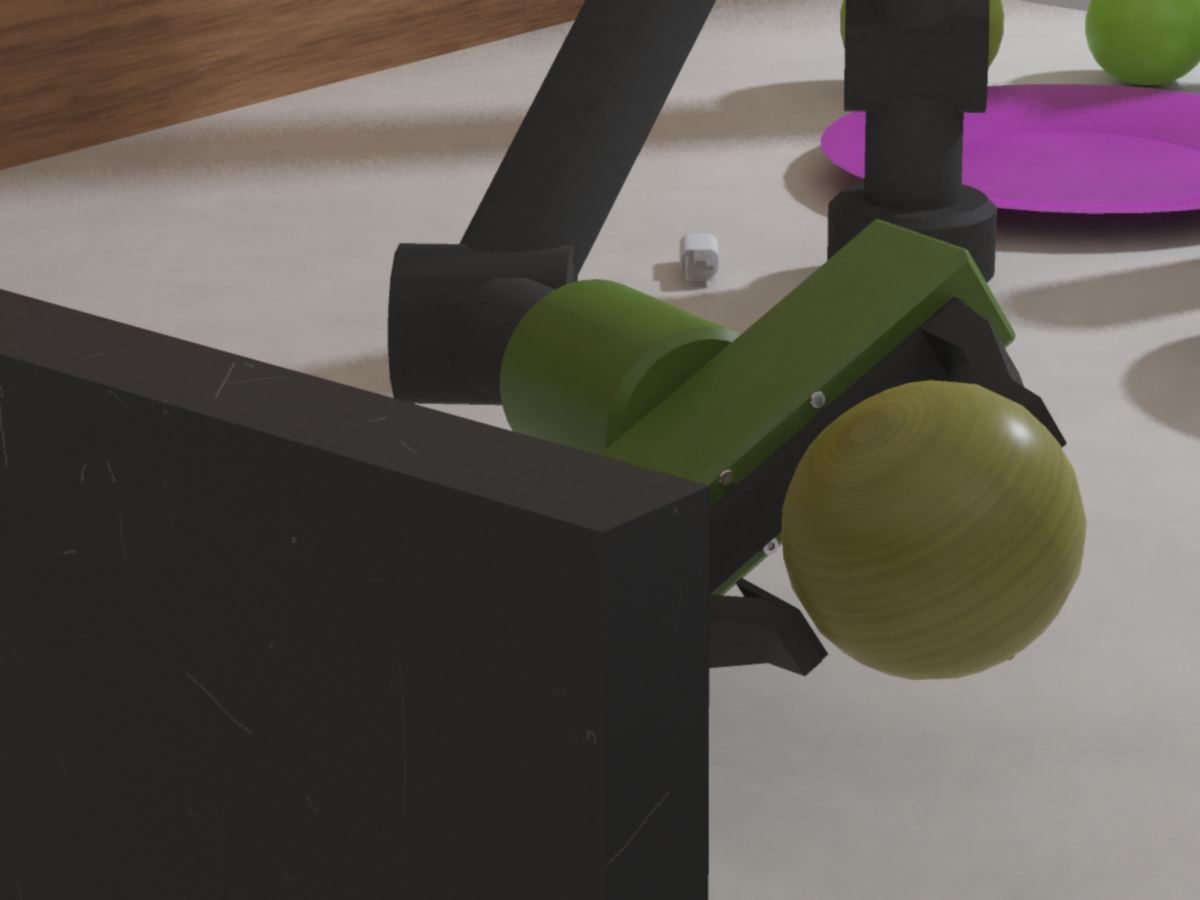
**Work out whether the plate near (x=1069, y=150) or the spot at (x=1062, y=427) is the more distant one.**
The plate near (x=1069, y=150) lies farther out.

**Give me the range from the camera to the spot at (x=897, y=124).**
1.34 m from the camera.

**Give the range difference of the spot at (x=1121, y=168) relative to the spot at (x=822, y=496).**
The spot at (x=1121, y=168) is 0.69 m farther back.

**Depth-wise, the spot at (x=846, y=457) or the plug near (x=699, y=257): which comes first?**
It looks like the spot at (x=846, y=457) is nearer.

**Measure the spot at (x=965, y=2) to the plug near (x=699, y=257), straight line.**
Somewhere around 0.15 m.

